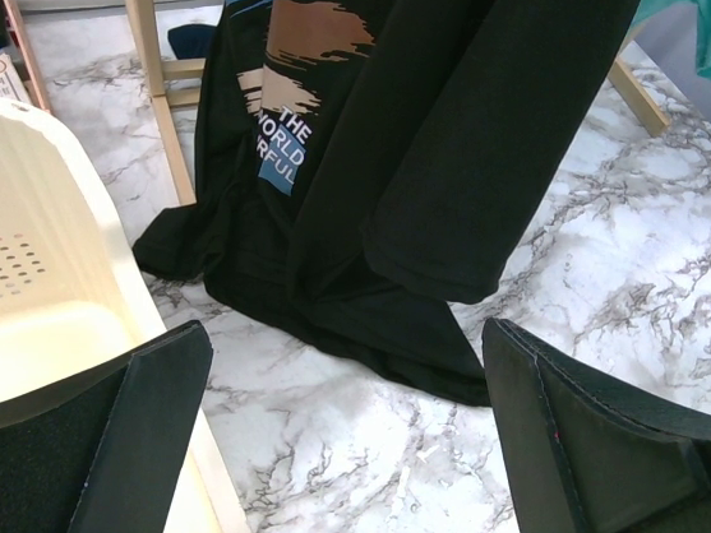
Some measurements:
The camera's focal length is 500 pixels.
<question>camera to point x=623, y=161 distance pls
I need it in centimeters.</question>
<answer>60.9 centimeters</answer>
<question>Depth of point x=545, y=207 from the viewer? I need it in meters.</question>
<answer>0.542 meters</answer>
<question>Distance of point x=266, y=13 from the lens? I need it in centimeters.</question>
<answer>38.3 centimeters</answer>
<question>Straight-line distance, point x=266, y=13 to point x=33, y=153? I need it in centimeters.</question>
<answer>21.8 centimeters</answer>
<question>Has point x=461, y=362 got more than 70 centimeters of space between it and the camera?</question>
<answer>No</answer>
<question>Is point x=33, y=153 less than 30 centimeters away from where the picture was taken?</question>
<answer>Yes</answer>
